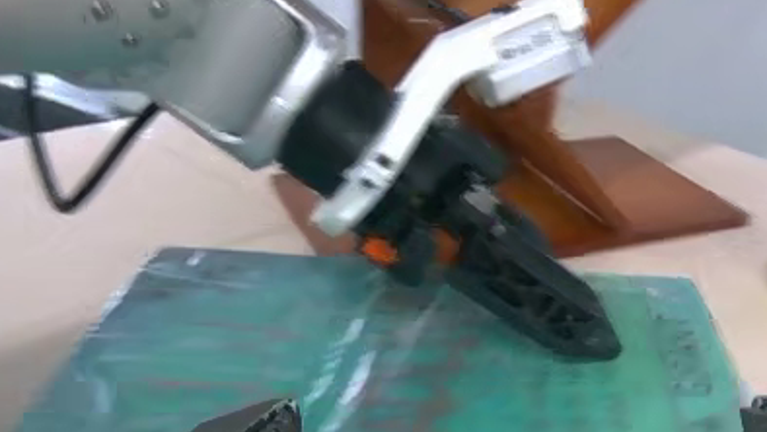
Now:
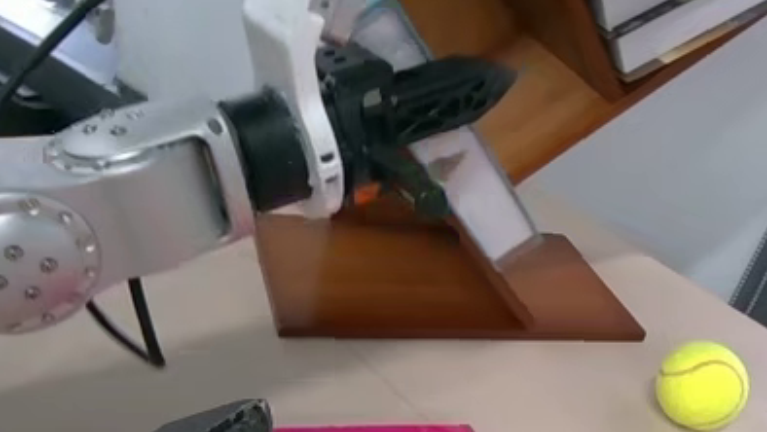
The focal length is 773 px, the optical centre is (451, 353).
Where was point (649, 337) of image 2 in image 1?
[751, 220]
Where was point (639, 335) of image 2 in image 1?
[740, 220]
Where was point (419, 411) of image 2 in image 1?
hidden
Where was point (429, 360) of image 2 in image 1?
hidden
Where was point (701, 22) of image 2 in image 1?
out of view
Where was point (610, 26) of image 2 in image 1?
out of view
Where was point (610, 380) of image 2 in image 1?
[717, 273]
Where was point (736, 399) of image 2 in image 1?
out of view
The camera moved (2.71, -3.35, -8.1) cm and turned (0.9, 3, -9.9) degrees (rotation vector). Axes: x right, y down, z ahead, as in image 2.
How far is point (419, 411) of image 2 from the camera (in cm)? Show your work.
Same point in image 1: hidden, so can't triangulate
Depth ≈ 46.6 cm
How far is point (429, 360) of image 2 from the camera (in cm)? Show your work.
Same point in image 1: hidden, so can't triangulate
Depth ≈ 50.9 cm
